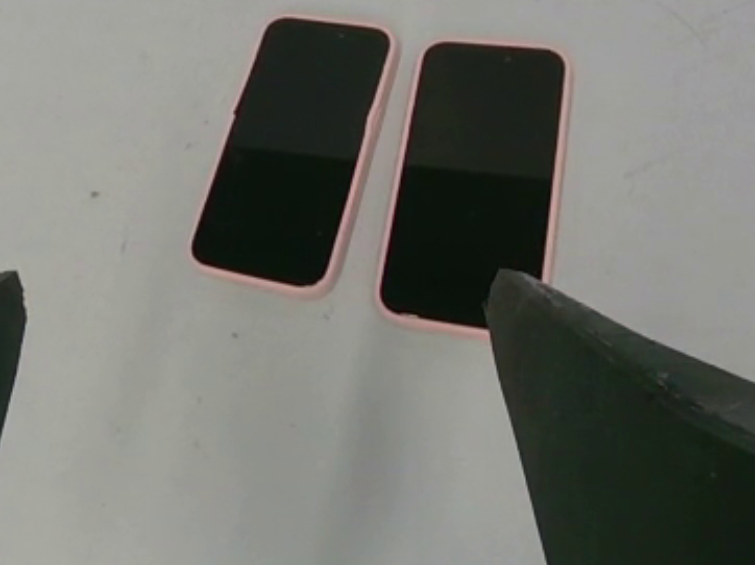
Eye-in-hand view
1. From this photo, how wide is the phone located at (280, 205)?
Close to 0.075 m.
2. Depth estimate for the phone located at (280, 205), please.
Maybe 0.402 m.
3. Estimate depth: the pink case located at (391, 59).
It's 0.417 m away.
